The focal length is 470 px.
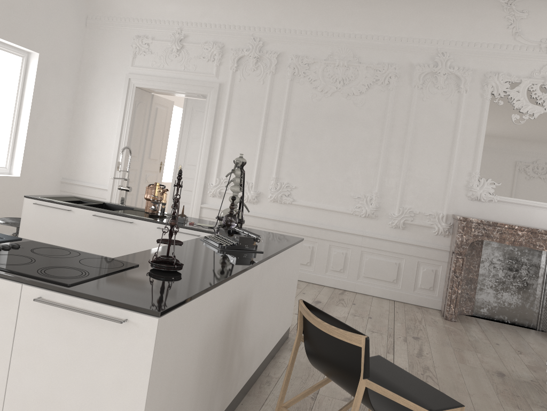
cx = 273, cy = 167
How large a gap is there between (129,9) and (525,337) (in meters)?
7.01

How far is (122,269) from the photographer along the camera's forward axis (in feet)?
6.97

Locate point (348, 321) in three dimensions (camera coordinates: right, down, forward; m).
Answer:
(0.78, 1.61, 4.94)

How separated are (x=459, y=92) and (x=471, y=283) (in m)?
2.45

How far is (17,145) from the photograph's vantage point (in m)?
6.74

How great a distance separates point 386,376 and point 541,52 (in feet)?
16.3

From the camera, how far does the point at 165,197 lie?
4.21m

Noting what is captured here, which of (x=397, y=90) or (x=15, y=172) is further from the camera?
(x=15, y=172)

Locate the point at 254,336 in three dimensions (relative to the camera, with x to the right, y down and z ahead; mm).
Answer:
(-123, 1064, 2973)

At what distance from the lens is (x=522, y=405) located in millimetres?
3498

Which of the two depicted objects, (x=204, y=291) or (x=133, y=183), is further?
(x=133, y=183)

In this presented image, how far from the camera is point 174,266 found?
2.21m

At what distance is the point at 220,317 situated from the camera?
7.48ft

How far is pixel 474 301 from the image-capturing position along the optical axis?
238 inches

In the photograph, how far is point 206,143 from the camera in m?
6.93

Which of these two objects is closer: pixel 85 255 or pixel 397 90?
pixel 85 255

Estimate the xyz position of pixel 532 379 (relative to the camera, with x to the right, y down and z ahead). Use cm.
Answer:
(223, 182, 406)

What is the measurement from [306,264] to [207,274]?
436cm

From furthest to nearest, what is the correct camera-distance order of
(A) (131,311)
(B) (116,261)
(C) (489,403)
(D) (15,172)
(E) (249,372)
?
(D) (15,172), (C) (489,403), (E) (249,372), (B) (116,261), (A) (131,311)

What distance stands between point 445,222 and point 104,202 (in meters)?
4.14

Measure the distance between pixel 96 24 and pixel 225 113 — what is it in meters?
2.67

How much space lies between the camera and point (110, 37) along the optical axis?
7.47 meters

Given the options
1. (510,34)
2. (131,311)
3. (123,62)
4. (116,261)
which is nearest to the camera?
(131,311)
